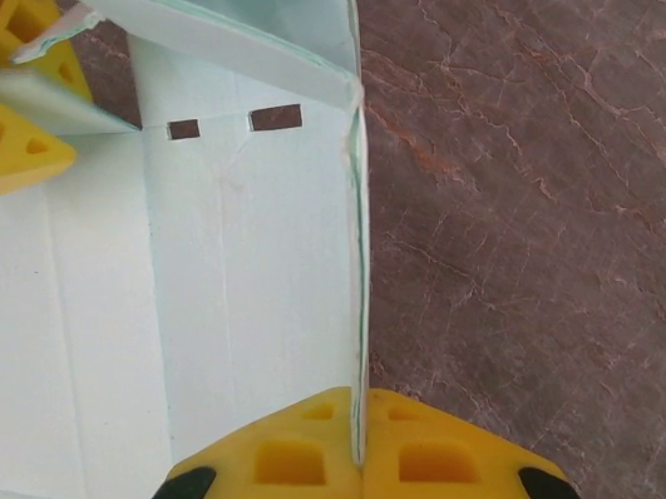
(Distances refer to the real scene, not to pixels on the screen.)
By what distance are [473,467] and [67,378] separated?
0.622 ft

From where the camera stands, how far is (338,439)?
0.247ft

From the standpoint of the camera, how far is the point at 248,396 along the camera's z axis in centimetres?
19.7

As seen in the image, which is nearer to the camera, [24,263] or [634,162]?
[24,263]

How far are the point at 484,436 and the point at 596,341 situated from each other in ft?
0.696

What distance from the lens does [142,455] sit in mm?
209

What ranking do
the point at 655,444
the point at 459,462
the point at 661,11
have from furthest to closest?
the point at 661,11, the point at 655,444, the point at 459,462

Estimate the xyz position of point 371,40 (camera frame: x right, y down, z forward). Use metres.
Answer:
(0.021, -0.113, 0.260)

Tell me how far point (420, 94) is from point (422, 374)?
14.6cm

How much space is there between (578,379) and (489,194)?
0.348ft

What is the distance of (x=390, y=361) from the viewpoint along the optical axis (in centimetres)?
24.6

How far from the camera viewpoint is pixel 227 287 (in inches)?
7.83

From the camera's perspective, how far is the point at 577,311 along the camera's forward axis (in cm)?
25.0

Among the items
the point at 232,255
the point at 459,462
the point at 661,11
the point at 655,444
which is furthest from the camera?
the point at 661,11

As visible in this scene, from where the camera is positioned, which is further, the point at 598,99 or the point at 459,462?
the point at 598,99

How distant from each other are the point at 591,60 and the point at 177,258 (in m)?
0.243

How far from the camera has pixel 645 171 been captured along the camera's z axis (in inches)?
10.13

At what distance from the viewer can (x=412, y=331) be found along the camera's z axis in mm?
248

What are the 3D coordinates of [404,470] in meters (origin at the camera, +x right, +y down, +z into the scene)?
(0.011, 0.033, 0.074)

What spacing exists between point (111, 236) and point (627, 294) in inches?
9.96

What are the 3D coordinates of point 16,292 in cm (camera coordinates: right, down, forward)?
(-12.7, 1.7, 20.5)

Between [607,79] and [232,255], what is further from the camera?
[607,79]

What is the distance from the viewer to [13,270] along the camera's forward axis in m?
0.204
